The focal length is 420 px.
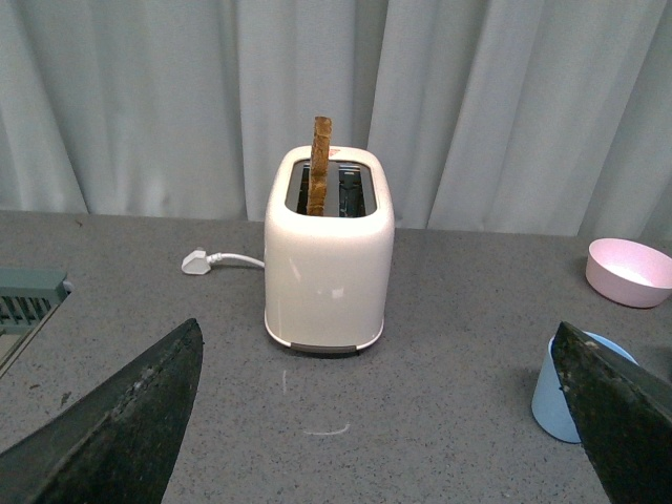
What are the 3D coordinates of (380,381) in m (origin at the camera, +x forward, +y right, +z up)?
(0.443, 0.048, -0.131)

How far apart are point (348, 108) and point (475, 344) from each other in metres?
0.373

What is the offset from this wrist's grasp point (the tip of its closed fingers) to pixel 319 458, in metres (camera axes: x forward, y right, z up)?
(0.267, -0.024, -0.159)

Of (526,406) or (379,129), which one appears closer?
(526,406)

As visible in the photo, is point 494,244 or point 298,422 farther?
point 494,244

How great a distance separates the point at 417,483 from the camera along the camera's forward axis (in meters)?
0.355

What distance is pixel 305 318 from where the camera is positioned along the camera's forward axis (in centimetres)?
43.3

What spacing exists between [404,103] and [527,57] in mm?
172

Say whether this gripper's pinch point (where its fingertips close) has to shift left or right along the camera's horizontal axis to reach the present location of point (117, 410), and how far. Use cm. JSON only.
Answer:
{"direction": "left", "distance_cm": 4.6}

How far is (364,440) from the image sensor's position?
15.17 inches

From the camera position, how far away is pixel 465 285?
0.597 meters

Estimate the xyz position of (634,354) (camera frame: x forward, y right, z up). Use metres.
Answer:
(0.497, 0.359, -0.116)

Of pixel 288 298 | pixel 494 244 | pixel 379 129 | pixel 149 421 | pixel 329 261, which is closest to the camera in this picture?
pixel 149 421

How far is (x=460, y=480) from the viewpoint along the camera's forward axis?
0.358 metres

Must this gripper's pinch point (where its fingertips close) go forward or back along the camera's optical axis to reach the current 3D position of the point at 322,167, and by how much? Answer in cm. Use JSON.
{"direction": "forward", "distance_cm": 27.7}

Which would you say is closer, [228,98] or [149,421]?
[149,421]

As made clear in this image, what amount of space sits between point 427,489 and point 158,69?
24.09 inches

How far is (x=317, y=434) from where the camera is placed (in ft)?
1.276

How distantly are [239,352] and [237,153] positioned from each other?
1.125ft

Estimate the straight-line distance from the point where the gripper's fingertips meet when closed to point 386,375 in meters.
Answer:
0.369

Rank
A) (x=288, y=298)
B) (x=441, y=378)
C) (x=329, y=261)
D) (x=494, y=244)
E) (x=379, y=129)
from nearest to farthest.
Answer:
(x=329, y=261) < (x=288, y=298) < (x=441, y=378) < (x=379, y=129) < (x=494, y=244)

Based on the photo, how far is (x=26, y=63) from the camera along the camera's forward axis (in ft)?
1.879

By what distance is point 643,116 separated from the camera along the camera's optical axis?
62.6 cm

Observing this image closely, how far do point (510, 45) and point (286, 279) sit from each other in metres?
0.439

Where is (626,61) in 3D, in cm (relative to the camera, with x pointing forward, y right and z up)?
(56.9, 39.9, 27.0)

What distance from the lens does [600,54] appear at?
565mm

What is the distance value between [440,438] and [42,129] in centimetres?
69.0
